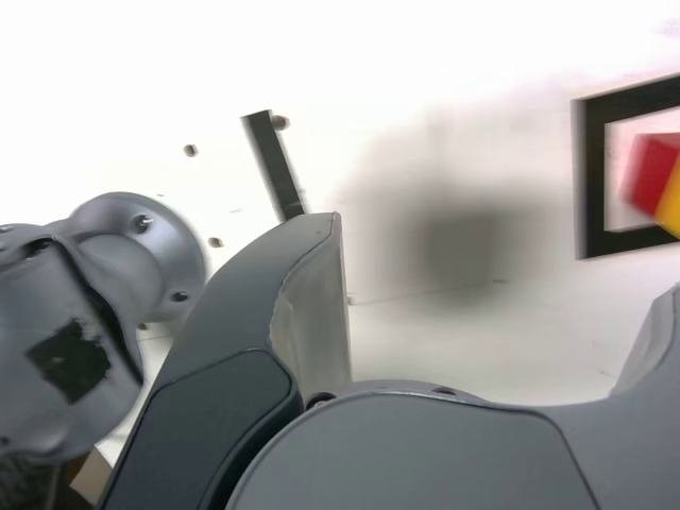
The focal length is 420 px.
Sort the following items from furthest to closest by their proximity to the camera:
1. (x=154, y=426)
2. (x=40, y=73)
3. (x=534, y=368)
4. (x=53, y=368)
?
(x=534, y=368), (x=40, y=73), (x=53, y=368), (x=154, y=426)

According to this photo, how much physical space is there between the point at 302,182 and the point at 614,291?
0.23m

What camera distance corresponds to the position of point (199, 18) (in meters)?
0.23

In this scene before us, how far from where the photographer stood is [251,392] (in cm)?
6.8

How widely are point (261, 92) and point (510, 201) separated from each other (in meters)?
0.17

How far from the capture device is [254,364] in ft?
0.24

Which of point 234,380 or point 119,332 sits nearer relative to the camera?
point 234,380

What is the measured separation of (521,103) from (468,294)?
0.13 meters

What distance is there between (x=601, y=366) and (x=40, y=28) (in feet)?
1.47

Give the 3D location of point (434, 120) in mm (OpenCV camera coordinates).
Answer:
(58, -80, 247)

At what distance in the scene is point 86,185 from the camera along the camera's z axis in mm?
290

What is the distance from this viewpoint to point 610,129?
0.24 m

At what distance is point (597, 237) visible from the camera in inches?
10.64

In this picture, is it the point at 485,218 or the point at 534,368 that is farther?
the point at 534,368

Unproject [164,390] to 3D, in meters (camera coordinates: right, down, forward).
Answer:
(-0.030, 0.023, 0.071)

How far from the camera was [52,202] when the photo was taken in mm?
300

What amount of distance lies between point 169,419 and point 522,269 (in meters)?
0.27

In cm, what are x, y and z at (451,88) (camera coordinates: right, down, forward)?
(6.6, -9.6, 23.7)

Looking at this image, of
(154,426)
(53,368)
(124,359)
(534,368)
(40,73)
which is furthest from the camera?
(534,368)

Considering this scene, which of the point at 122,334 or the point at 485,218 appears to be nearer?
the point at 122,334

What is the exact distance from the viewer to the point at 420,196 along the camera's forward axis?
0.884ft

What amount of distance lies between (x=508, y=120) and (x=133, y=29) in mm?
226

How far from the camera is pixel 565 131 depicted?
24.1 centimetres
